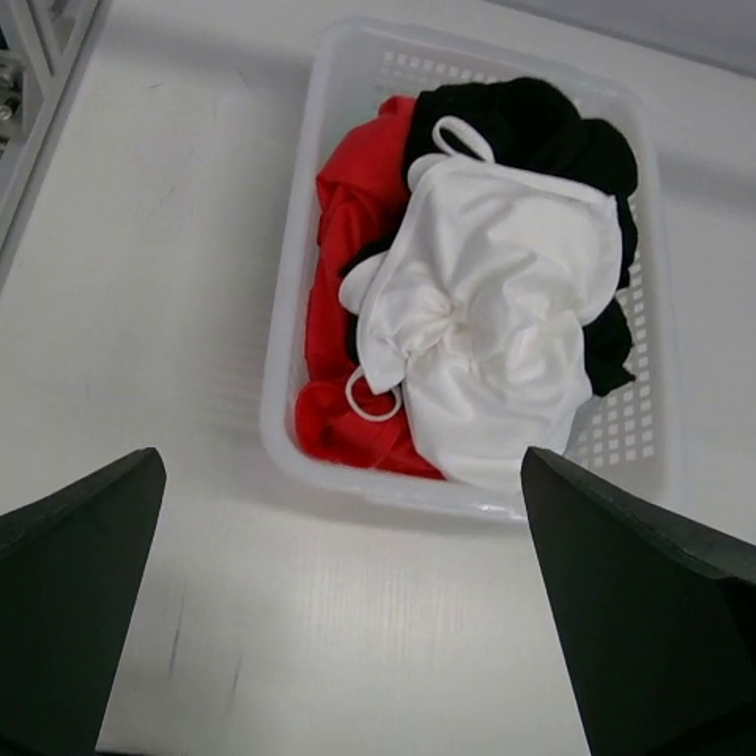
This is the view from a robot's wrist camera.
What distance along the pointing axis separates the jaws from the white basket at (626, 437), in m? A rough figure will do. Approx. 0.15m
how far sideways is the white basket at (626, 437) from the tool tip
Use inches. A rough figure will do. 7in to the right
